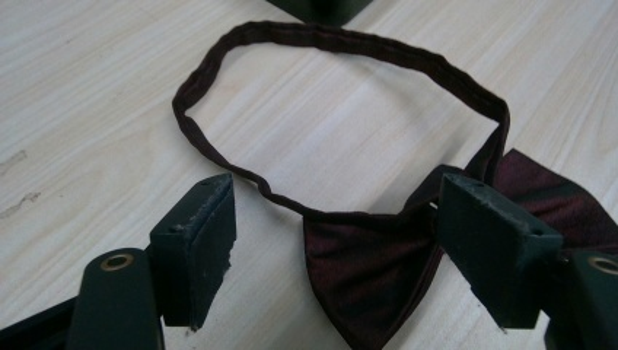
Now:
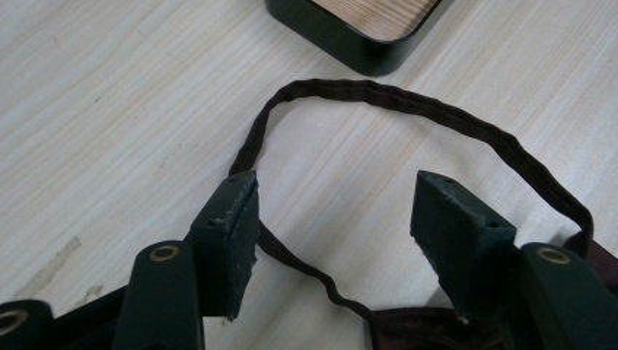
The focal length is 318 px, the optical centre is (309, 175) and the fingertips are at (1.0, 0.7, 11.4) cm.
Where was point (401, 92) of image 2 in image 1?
[344, 32]
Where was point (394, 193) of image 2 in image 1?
[337, 119]
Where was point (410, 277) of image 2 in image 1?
[352, 187]
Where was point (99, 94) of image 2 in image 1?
[72, 37]
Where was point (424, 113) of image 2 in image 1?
[366, 51]
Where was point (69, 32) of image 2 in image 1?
out of view
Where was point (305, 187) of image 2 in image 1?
[252, 112]
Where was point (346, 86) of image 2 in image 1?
[295, 29]
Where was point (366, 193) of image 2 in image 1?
[310, 119]
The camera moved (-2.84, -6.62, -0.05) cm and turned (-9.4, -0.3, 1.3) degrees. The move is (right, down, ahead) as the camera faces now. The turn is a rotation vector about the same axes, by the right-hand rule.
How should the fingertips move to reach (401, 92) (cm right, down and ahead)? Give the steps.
Same point in image 1: (344, 32)
Lens distortion: small
With the camera's turn undone = (344, 32) rotated by (9.4, 0.3, -1.3) degrees = (345, -37)
Shift in y = -37 - 92 = -129 px
Pixels from centre = -37 - 175 = -212 px
Depth = (focal length · move down - pixels from centre · move ahead) / shift = (318 · (-6.62) - (-212) · (-0.05)) / (-129) = (-2105.16 - 10.6) / (-129) = -2115.76 / (-129) = 16.4 cm
Right of the camera = (x - centre x) · depth / focal length = (401 - 309) · 16.4 / 318 = 4.7 cm
Down from the camera = (y - centre y) · depth / focal length = (92 - 175) · 16.4 / 318 = -4.3 cm
Offset = (right, down, depth) - fingertips = (4.7, -4.3, 16.4) - (1.0, 0.7, 11.4) = (3.7, -5.0, 5.0) cm
If I closed now, would that point be between the fingertips? no
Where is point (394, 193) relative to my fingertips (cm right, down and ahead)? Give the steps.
Same point in image 1: (337, 119)
Lens distortion: small
With the camera's turn undone = (337, 119) rotated by (9.4, 0.3, -1.3) degrees = (338, 62)
Shift in y = 62 - 193 = -131 px
Pixels from centre = 62 - 175 = -113 px
Depth = (focal length · move down - pixels from centre · move ahead) / shift = (318 · (-6.62) - (-113) · (-0.05)) / (-131) = (-2105.16 - 5.65) / (-131) = -2110.81 / (-131) = 16.1 cm
Right of the camera = (x - centre x) · depth / focal length = (394 - 309) · 16.1 / 318 = 4.3 cm
Down from the camera = (y - centre y) · depth / focal length = (193 - 175) · 16.1 / 318 = 0.9 cm
Offset = (right, down, depth) - fingertips = (4.3, 0.9, 16.1) - (1.0, 0.7, 11.4) = (3.3, 0.2, 4.7) cm
If I closed now, would that point be between the fingertips? no
